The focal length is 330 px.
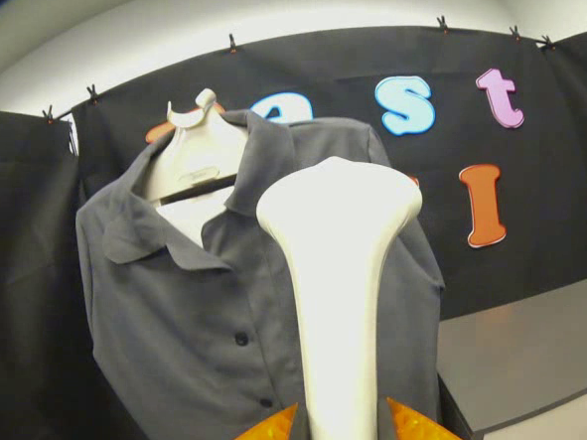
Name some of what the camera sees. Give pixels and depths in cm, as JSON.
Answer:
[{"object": "cream-white garment steamer", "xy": [340, 299], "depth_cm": 12.6}, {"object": "dark grey shirt", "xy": [194, 319], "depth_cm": 33.7}, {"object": "grey cabinet", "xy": [571, 368], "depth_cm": 26.7}, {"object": "pale mannequin bust", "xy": [199, 155], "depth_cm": 37.3}]

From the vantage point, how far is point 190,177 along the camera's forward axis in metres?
0.363

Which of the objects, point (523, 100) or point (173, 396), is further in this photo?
point (523, 100)

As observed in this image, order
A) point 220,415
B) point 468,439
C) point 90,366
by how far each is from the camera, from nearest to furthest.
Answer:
point 468,439 → point 220,415 → point 90,366

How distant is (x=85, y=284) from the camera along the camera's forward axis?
345 millimetres

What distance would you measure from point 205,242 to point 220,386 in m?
0.194

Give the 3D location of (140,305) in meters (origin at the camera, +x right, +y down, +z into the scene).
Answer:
(-0.184, 0.106, 0.342)

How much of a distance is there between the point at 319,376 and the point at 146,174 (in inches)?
13.83

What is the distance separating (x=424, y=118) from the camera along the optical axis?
3.419 feet

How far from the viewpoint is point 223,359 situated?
13.02 inches

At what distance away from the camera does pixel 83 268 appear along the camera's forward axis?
0.350m

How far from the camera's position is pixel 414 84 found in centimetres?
104.2

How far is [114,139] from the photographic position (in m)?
1.056

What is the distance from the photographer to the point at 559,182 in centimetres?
104.5

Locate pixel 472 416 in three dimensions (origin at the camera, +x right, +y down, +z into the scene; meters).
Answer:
(0.199, 0.250, 0.261)

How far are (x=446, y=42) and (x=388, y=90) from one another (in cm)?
44.2

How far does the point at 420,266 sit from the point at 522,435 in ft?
0.930

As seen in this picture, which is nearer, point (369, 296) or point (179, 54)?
point (369, 296)
